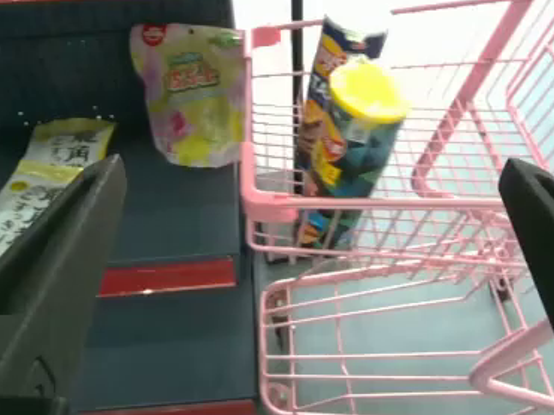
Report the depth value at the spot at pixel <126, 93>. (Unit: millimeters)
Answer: 787 millimeters
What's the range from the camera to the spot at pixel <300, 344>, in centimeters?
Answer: 113.1 centimeters
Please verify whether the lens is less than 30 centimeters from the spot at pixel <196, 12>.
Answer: no
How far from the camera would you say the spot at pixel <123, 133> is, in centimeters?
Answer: 80.4 centimeters
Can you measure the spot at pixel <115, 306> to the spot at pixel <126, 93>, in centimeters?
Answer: 47.7 centimeters
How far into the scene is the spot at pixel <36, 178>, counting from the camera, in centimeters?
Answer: 72.3 centimeters
